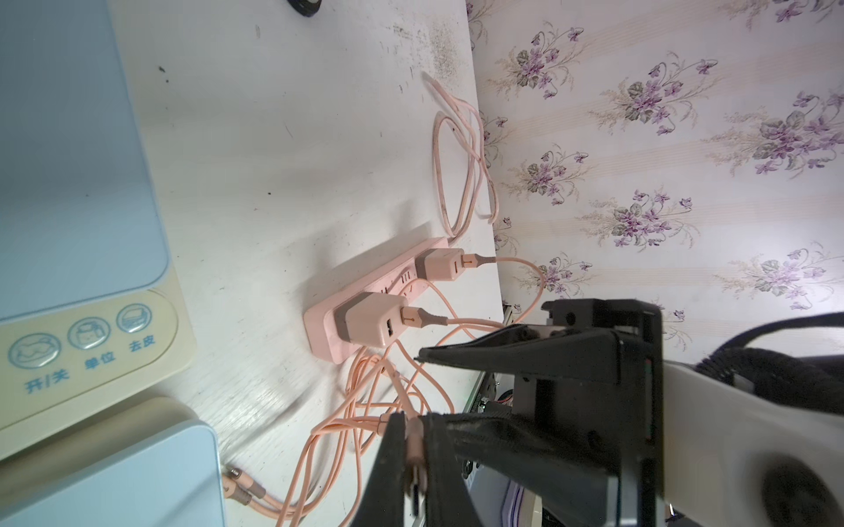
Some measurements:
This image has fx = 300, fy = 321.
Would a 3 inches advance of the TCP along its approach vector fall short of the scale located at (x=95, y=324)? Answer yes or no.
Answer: no
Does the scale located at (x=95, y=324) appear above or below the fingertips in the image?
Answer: above
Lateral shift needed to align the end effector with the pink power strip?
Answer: left 1.1 inches
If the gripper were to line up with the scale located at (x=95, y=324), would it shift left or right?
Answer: left
